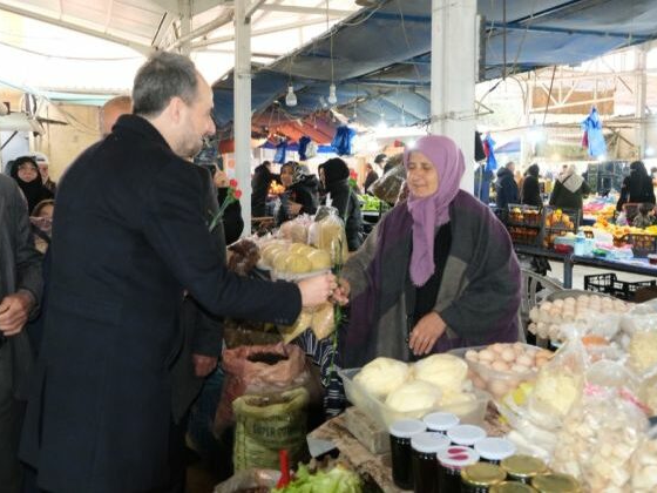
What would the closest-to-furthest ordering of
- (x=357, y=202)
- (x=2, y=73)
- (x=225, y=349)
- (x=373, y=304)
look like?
(x=373, y=304), (x=225, y=349), (x=357, y=202), (x=2, y=73)

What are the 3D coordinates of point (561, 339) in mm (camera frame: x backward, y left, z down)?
(-2313, -873, 350)

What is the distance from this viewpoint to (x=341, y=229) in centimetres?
351

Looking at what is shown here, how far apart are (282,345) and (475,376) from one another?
1568mm

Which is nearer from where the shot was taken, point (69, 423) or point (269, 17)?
point (69, 423)

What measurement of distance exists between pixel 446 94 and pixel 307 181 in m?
4.34

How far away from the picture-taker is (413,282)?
290 centimetres

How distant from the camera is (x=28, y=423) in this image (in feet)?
7.04

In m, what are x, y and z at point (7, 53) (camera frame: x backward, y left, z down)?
(-15.99, 8.52, -5.12)

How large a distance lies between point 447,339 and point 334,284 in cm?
84

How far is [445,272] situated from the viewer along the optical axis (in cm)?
281

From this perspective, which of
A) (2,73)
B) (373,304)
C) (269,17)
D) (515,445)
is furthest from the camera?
(2,73)

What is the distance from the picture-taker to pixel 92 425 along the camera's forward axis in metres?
1.94

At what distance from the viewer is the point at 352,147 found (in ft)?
39.6

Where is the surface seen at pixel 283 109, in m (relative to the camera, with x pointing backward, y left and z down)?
(-11.04, 0.82, -2.48)

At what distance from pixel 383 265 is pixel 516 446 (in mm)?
1471

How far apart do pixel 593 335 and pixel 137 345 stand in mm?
1476

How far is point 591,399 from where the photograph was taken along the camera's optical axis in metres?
1.57

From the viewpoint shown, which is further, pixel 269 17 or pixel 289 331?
pixel 269 17

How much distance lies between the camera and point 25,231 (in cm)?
267

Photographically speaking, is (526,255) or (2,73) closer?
(526,255)

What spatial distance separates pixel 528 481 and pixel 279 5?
7758 mm

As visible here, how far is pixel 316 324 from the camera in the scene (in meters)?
3.03
